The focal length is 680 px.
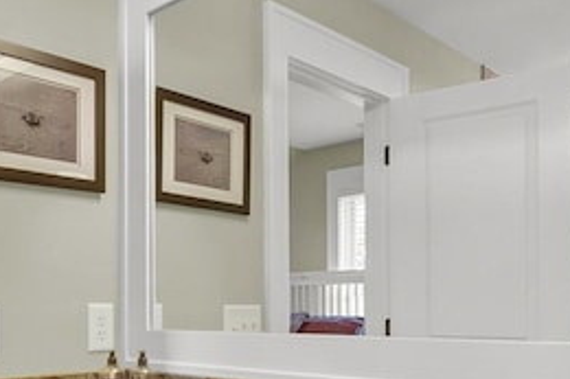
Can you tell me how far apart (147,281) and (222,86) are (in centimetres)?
53

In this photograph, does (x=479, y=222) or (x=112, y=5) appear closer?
(x=479, y=222)

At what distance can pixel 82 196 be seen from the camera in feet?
5.69

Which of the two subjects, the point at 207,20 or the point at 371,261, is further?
the point at 207,20

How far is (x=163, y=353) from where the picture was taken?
168 cm

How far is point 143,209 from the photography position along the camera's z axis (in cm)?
177

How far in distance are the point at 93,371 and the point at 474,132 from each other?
3.51ft

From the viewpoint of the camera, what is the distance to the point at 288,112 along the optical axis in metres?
1.60

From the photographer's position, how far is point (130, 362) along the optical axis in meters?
1.74

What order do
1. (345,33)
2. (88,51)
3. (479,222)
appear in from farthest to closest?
(88,51) → (345,33) → (479,222)

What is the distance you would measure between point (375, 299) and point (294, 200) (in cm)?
32

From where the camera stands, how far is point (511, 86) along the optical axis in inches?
48.8

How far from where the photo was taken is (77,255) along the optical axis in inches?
66.8

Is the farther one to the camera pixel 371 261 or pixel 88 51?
pixel 88 51

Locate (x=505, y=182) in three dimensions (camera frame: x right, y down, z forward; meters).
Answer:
(0.36, 0.00, 1.22)

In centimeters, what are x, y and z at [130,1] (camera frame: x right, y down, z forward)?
(-42, -50, 189)

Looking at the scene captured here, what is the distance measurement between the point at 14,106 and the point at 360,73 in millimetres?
807

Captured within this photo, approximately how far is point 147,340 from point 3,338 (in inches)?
14.8

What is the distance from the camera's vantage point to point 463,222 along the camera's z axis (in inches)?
49.9

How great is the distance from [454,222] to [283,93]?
0.53 metres

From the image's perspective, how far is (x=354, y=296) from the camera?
1.41m

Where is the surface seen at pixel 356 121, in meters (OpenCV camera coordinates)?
(0.14, -0.13, 1.46)

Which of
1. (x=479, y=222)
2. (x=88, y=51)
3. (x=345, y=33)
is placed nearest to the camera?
(x=479, y=222)
